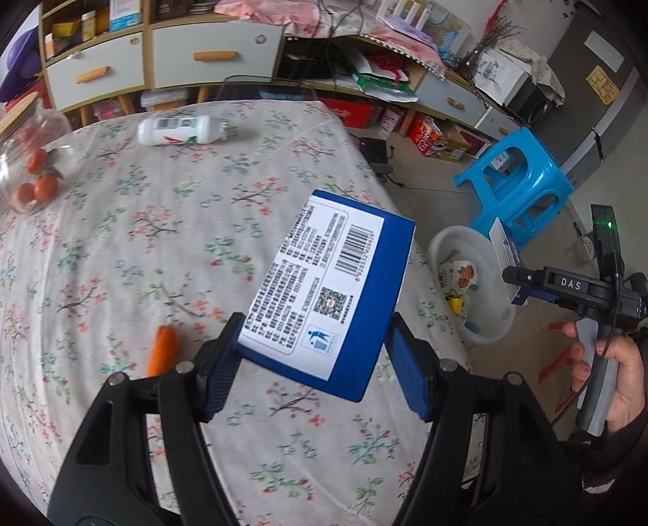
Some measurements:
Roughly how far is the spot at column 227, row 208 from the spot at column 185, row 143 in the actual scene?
About 4.6 inches.
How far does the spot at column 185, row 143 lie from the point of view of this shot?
About 10.0 inches.
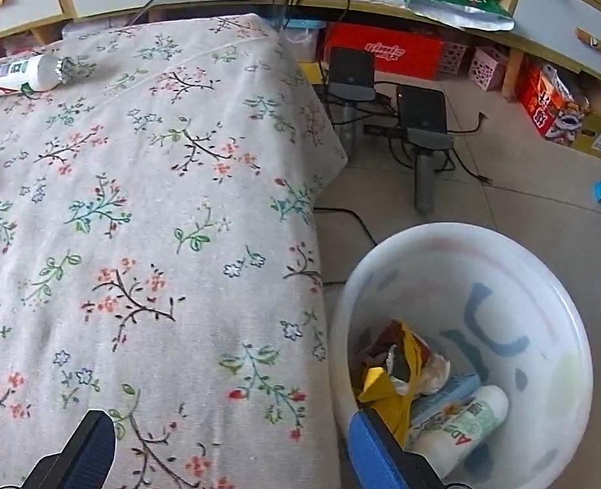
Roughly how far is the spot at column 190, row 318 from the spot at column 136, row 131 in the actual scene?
About 6.4 inches.
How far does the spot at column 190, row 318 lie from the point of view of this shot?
About 7.9 inches.
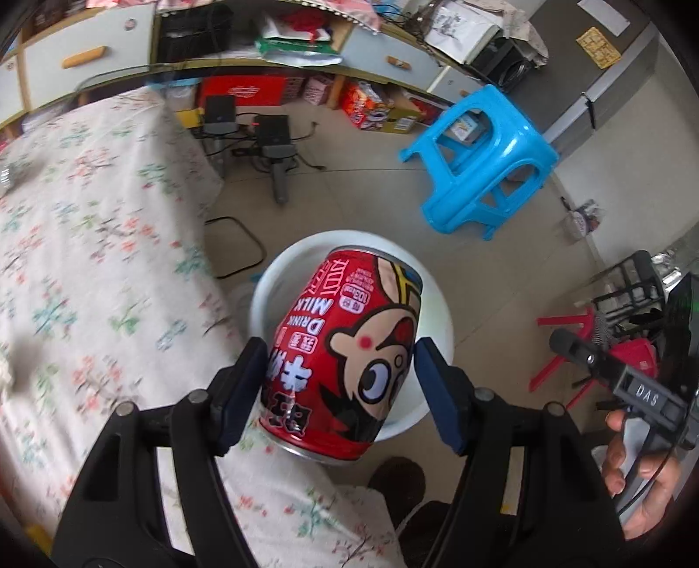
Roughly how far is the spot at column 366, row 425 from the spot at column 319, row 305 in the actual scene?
About 1.9 inches.
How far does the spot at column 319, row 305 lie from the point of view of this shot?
About 3.9 inches.
